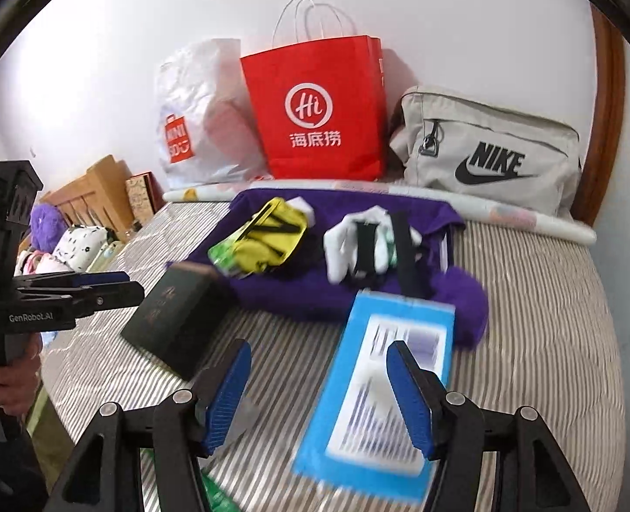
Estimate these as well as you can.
Q: For the surface at (379,351) and the blue box at pixel (379,393), whose distance to the camera is larger?
[A] the surface at (379,351)
[B] the blue box at pixel (379,393)
A: A
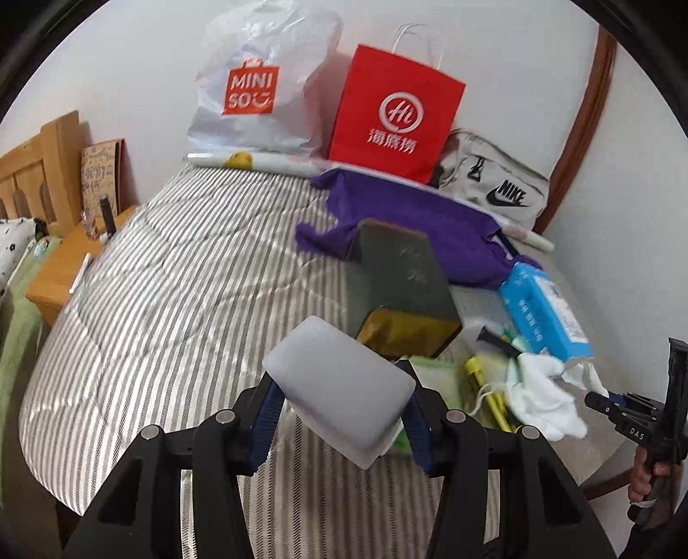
Q: For the purple cloth at pixel (430,224) and the dark green box at pixel (400,284), whose distance to the camera is larger?
[A] the purple cloth
[B] the dark green box
A: A
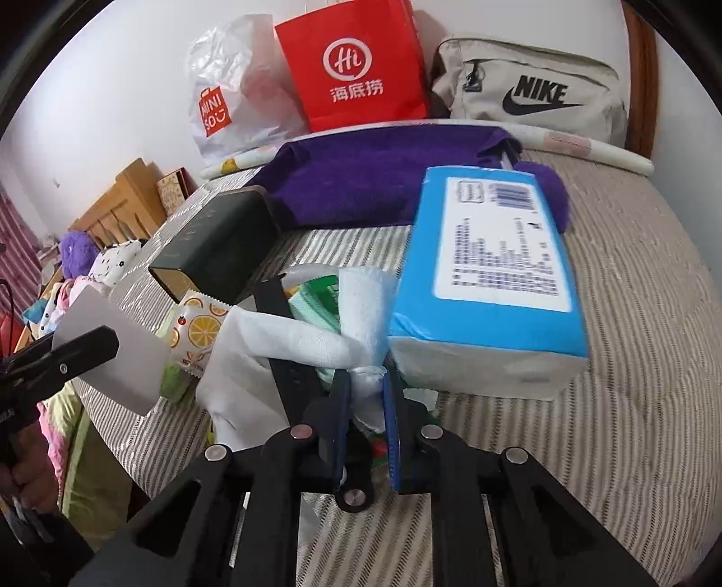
Q: For the blue tissue pack at pixel (492,267) and the surface at (372,119), whose distance to the camera is larger?
[A] the surface at (372,119)
[B] the blue tissue pack at pixel (492,267)
A: A
